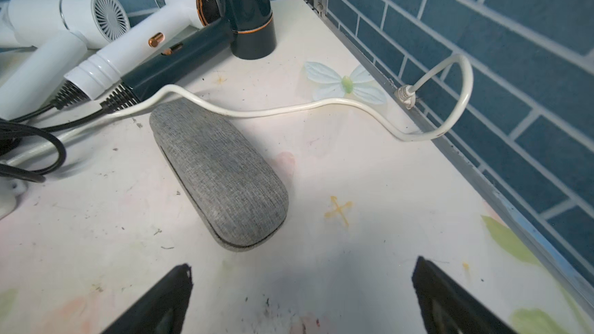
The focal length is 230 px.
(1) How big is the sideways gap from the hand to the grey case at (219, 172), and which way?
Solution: From here, 0.059 metres to the left.
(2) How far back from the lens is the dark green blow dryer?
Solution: It's 0.286 metres away.
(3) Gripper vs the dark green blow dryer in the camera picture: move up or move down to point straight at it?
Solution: Move the hand up.
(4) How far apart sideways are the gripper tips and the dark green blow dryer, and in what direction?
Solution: Something like 0.063 metres to the left.
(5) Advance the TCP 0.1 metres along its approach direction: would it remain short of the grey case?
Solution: No.
